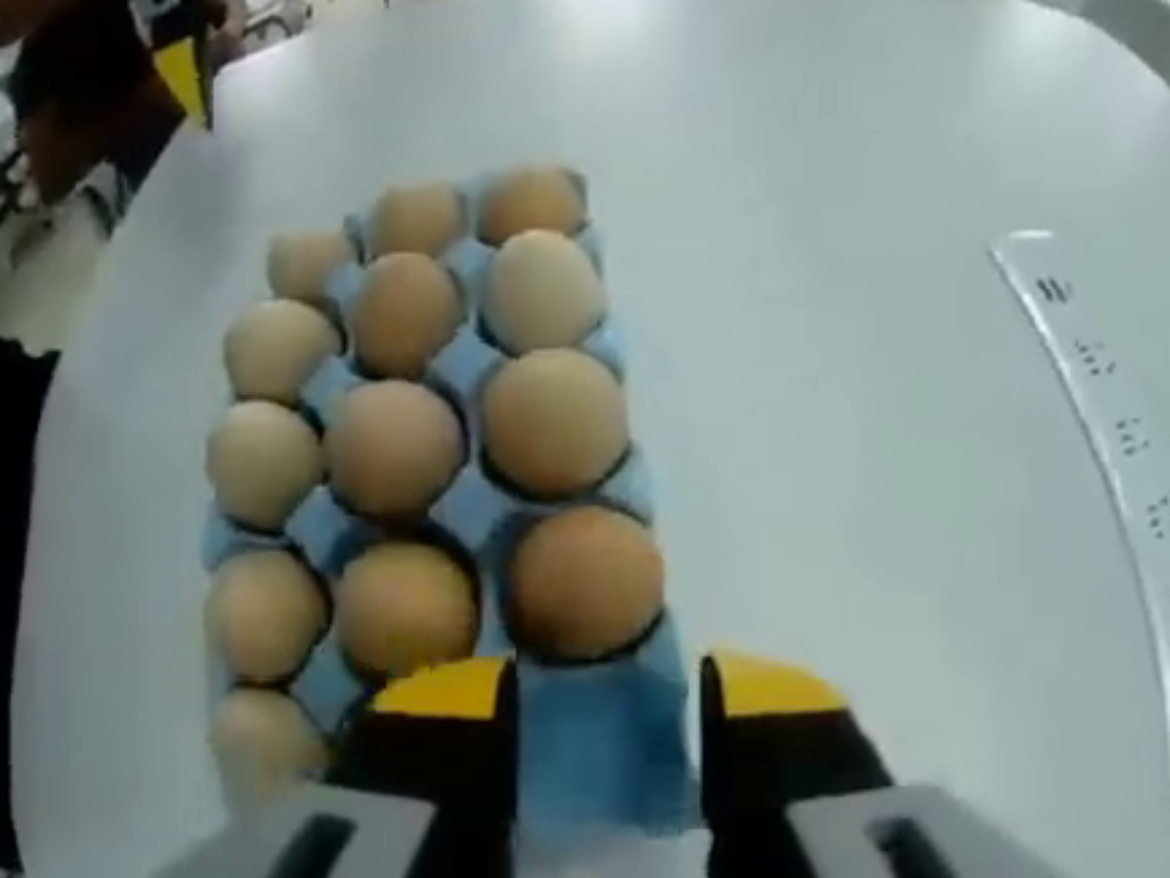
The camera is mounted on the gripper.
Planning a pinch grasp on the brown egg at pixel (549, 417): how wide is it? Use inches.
approximately 1.5 inches
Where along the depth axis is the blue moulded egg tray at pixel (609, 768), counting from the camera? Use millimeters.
approximately 119 millimeters
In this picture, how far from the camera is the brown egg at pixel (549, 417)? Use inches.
approximately 5.5 inches
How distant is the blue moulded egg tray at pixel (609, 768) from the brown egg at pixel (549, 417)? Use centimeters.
approximately 9.1 centimeters
